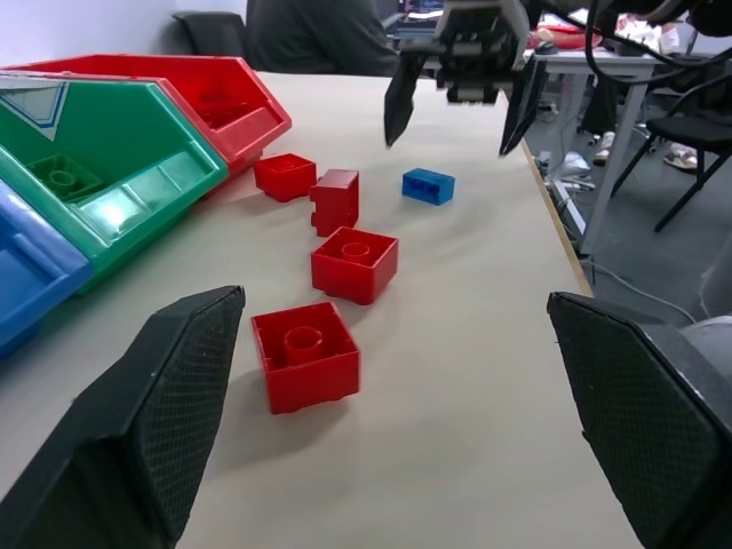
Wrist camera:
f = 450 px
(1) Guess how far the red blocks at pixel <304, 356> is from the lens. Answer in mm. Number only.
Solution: 147
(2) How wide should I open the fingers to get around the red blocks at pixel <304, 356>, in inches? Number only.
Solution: 1.2
